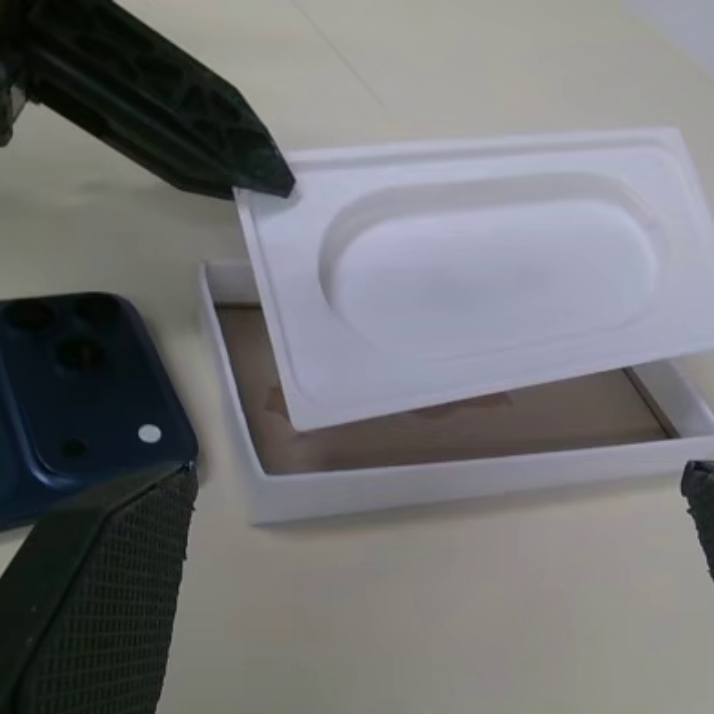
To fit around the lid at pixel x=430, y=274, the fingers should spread 7.7 centimeters.
